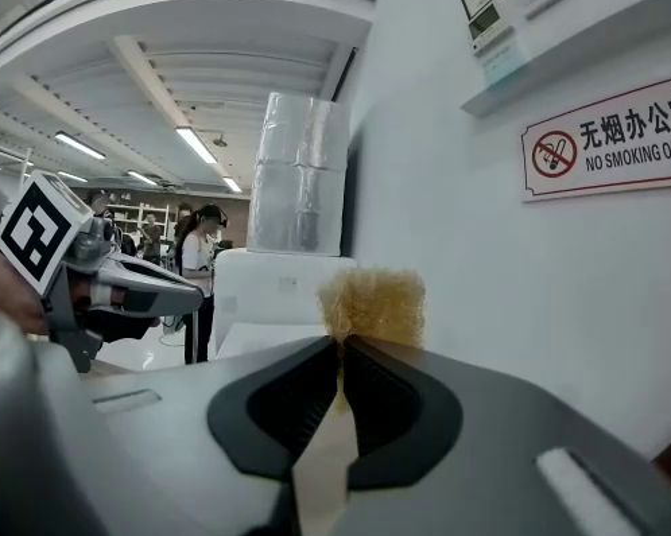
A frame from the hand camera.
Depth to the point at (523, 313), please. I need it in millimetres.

215 mm, roughly.

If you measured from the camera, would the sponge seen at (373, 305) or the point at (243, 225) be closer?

The sponge seen at (373, 305) is closer.

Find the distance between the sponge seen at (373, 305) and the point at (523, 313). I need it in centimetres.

25.4 cm or so.

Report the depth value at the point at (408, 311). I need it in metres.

The point at (408, 311) sits about 0.117 m away.

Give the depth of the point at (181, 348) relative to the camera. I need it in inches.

Close to 82.9 in.

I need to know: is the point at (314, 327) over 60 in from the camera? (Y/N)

N

